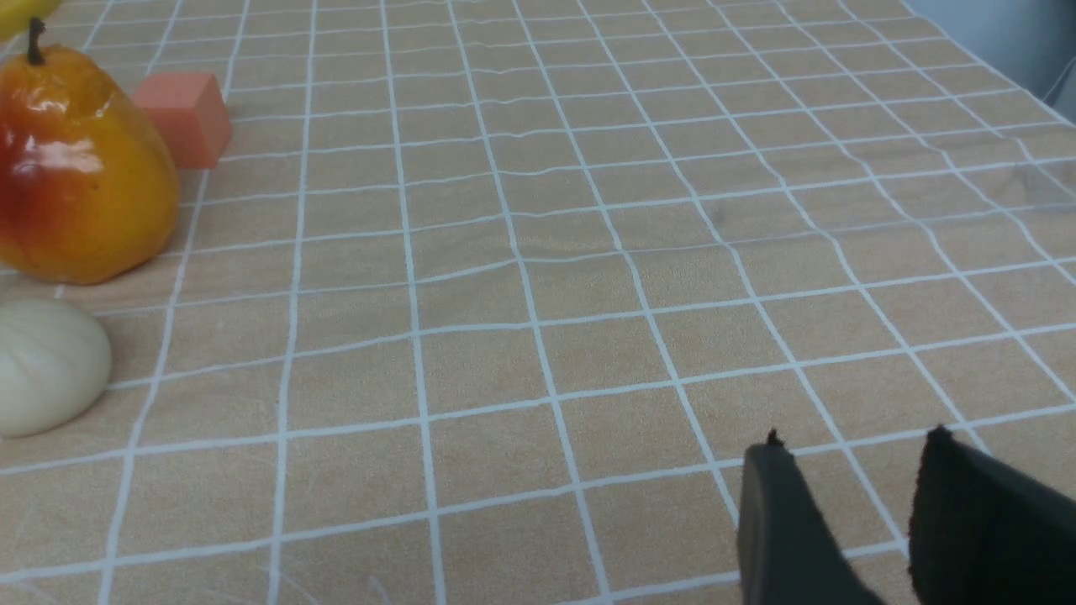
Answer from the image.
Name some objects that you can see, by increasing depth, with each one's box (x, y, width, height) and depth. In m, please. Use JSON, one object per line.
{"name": "white egg", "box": [0, 298, 112, 141], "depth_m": 0.256}
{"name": "yellow object", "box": [0, 18, 180, 267], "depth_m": 0.292}
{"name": "pink block", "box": [132, 72, 100, 97], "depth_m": 0.373}

